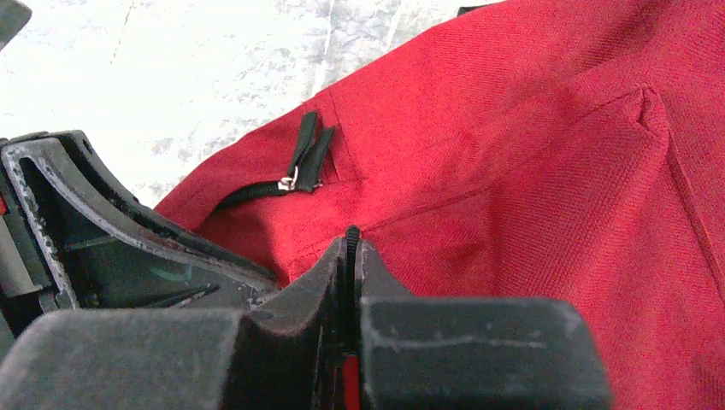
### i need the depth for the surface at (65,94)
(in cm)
31.1 cm

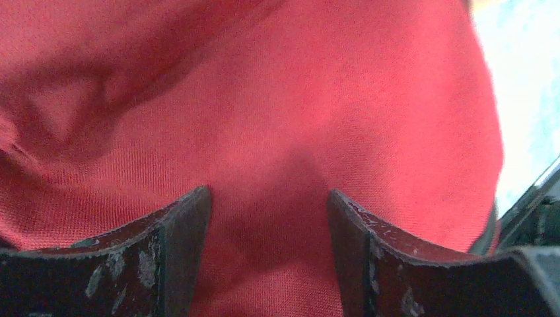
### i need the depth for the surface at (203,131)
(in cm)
15.0 cm

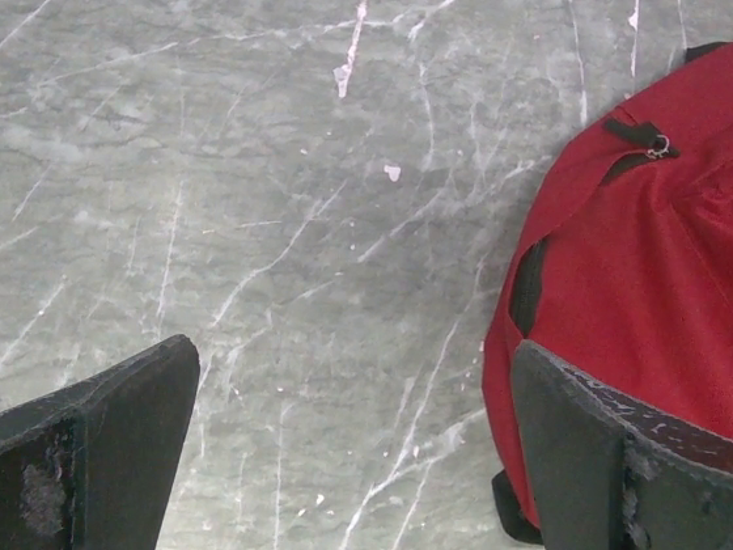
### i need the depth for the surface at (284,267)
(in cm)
37.2 cm

